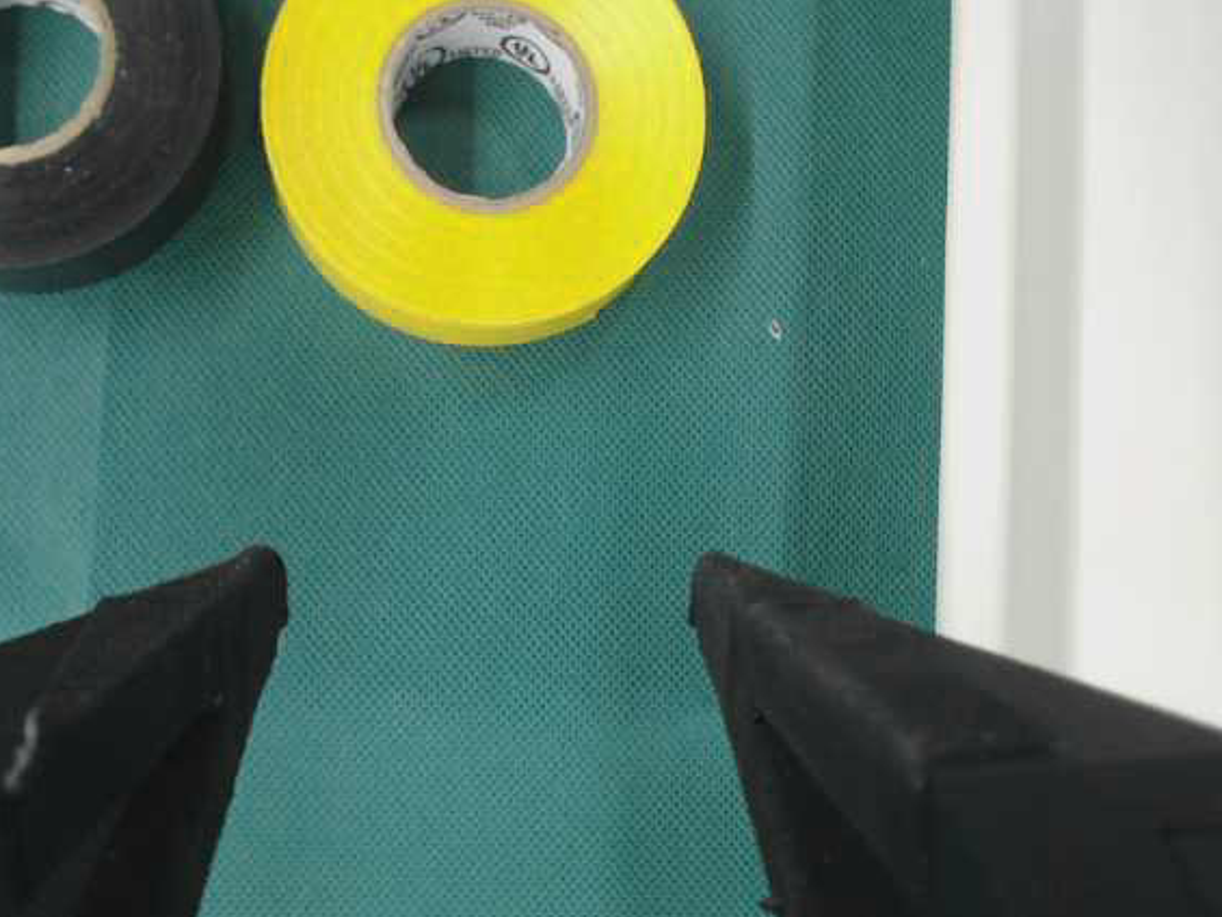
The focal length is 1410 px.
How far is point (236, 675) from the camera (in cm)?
13.6
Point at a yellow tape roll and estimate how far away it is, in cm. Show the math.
Position in the image: (446, 267)
Opposite edges: (273, 171), (697, 171)
Size in the image = 697 - 273 = 424 px
True size ≈ 7.0 cm
Depth = focal length × true size / size in the image = 1410 × 7.0 / 424 = 23.3 cm
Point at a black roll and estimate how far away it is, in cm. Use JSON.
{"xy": [57, 213], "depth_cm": 22.4}
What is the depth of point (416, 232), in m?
0.23
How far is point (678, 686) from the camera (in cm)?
24.7
